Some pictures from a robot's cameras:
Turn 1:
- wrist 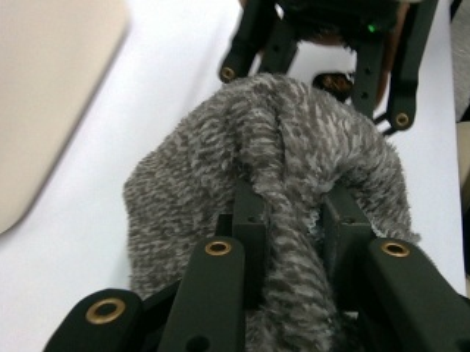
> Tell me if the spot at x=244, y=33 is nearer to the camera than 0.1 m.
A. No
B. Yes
A
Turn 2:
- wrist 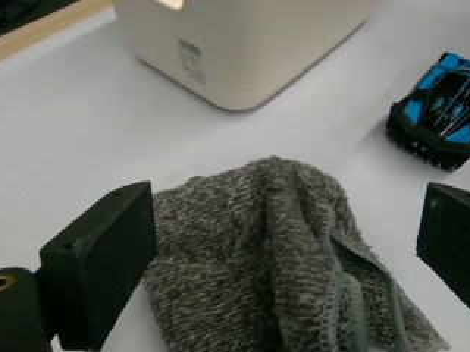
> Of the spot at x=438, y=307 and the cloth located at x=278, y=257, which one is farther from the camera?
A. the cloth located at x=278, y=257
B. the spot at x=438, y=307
B
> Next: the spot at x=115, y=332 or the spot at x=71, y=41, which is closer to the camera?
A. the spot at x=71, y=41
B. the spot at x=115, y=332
B
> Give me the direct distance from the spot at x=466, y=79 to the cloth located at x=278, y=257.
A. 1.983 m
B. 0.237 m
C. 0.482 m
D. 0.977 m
B
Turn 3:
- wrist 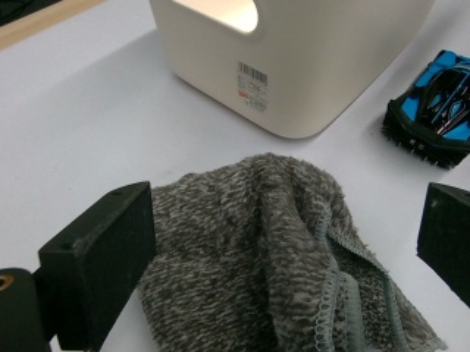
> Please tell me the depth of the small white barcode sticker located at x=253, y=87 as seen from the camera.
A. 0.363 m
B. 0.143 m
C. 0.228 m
C
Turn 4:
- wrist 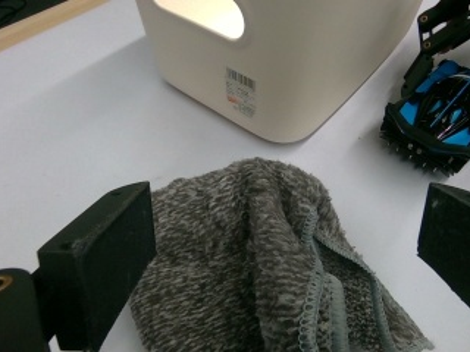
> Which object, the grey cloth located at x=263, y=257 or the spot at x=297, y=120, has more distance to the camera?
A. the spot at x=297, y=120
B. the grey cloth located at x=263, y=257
A
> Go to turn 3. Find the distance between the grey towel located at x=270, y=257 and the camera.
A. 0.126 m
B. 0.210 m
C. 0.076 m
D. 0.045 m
A
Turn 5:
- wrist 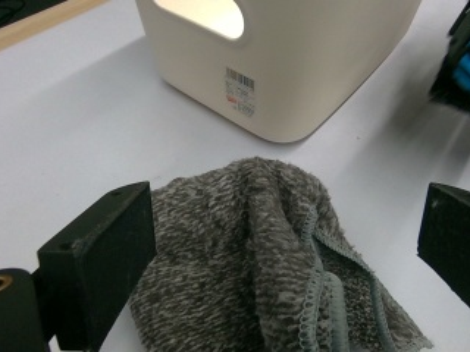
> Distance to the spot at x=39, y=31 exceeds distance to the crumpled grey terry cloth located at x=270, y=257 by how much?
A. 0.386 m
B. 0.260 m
B
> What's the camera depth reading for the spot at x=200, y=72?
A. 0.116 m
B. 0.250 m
B
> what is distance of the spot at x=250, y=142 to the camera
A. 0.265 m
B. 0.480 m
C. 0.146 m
A
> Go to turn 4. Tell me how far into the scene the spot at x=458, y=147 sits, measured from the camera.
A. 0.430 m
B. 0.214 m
B
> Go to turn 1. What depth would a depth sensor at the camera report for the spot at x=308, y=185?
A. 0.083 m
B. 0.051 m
A
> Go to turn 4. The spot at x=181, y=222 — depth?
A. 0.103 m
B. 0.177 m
B
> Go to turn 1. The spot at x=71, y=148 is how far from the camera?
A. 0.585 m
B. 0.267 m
B
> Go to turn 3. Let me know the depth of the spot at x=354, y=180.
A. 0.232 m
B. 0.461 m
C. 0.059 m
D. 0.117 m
A
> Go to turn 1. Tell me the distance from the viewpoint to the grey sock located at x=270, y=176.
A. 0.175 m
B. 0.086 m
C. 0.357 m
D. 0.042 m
B
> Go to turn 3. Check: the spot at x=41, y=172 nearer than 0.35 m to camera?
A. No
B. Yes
B
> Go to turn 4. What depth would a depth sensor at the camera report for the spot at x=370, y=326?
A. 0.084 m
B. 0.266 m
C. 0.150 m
C
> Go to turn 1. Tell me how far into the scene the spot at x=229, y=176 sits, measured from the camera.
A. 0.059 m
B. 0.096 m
B
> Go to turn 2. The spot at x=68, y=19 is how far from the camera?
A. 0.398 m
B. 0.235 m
A
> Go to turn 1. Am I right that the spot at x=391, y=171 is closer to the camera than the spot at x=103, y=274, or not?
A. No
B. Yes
B
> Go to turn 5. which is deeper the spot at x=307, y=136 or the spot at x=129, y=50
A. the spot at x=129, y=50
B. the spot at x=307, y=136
A
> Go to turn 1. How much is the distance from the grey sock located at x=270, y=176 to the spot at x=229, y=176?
0.015 m
